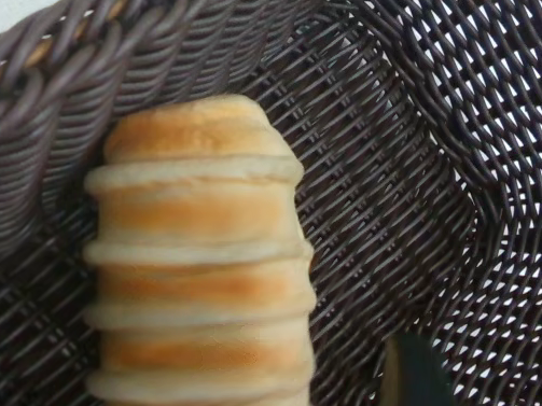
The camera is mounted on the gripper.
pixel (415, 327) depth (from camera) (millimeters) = 322
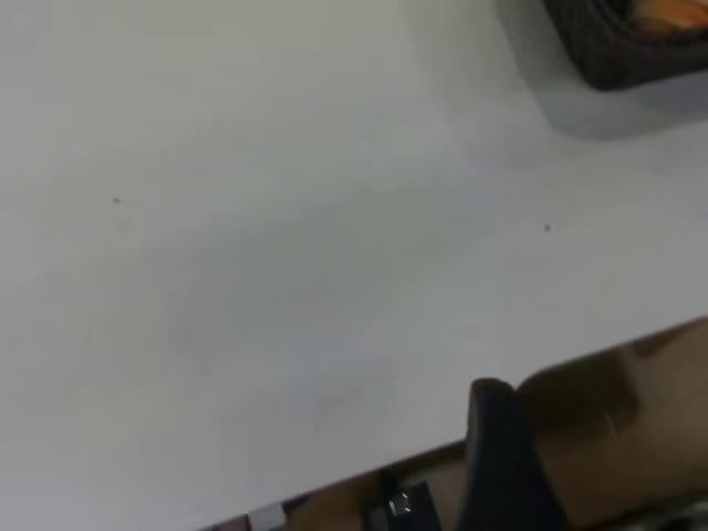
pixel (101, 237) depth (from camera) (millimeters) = 469
